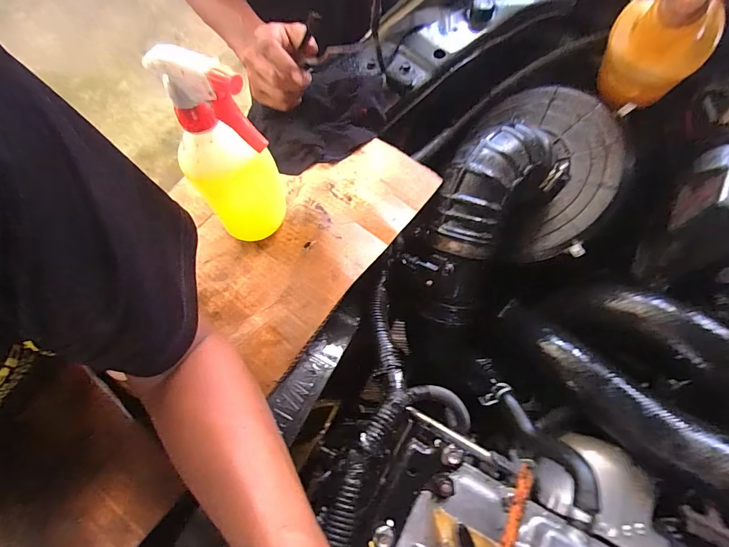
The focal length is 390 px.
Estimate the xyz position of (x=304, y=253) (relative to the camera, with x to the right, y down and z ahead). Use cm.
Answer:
(-6.3, -2.1, 42.0)

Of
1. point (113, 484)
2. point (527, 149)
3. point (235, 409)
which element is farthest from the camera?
point (527, 149)

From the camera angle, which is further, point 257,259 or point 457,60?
point 457,60

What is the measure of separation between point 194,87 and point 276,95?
0.627 feet

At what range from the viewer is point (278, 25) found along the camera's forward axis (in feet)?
1.426

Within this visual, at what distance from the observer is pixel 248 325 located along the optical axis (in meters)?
0.405

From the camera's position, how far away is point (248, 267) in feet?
1.415

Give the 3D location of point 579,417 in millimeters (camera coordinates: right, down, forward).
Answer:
(235, 157, 431)

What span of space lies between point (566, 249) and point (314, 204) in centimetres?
29.9

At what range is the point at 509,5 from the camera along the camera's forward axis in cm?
52.6

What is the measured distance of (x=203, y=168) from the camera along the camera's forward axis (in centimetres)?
34.7

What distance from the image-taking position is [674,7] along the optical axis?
29.1cm

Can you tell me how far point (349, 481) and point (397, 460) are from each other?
0.047 meters

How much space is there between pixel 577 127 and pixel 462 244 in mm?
221

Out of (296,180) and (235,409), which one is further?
(296,180)

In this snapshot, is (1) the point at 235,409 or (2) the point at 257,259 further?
(2) the point at 257,259

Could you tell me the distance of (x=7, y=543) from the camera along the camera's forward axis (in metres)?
0.342

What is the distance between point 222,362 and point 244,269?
14.2 cm

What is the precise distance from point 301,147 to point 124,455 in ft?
1.199

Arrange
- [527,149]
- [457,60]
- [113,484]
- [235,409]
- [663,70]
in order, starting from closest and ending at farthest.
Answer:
[235,409]
[113,484]
[663,70]
[527,149]
[457,60]

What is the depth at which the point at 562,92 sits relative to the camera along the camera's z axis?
1.687 ft

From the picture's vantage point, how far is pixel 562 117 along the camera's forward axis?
0.510 meters

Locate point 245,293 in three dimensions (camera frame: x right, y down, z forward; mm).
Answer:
(-126, 21, 419)
